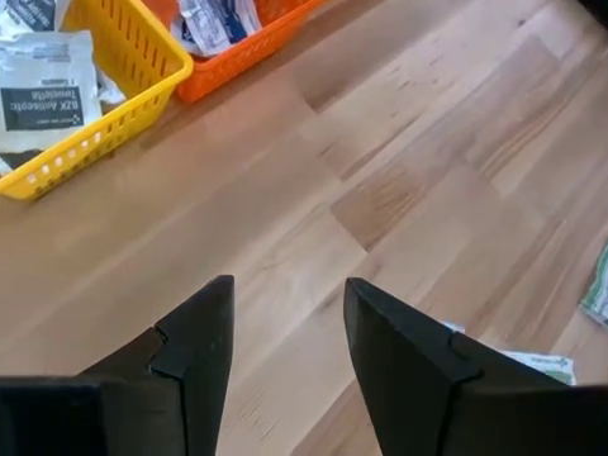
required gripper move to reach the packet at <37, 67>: left 116mm, up 63mm and forward 115mm
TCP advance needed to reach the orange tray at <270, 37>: 169mm
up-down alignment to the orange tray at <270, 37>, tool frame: up 81mm
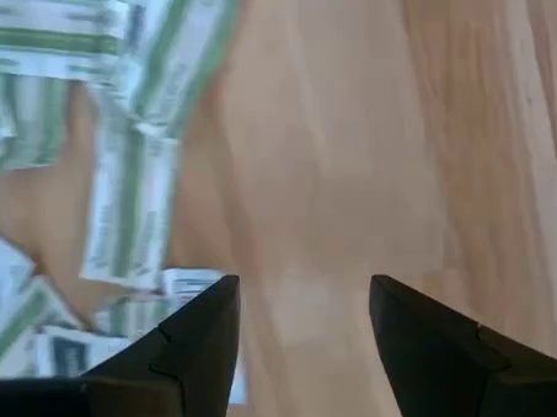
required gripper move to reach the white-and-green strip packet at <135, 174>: left 69mm, up 15mm and forward 69mm
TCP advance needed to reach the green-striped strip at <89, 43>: 87mm
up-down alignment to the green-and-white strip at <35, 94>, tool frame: up 47mm
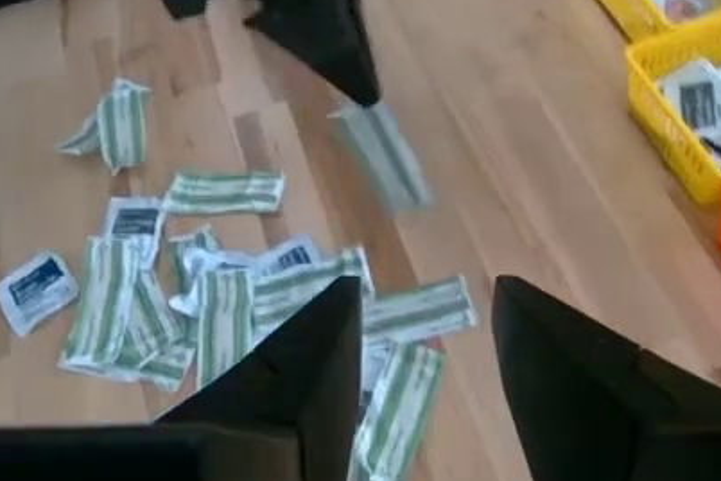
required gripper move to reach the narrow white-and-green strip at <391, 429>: left 5mm, down 187mm and forward 169mm
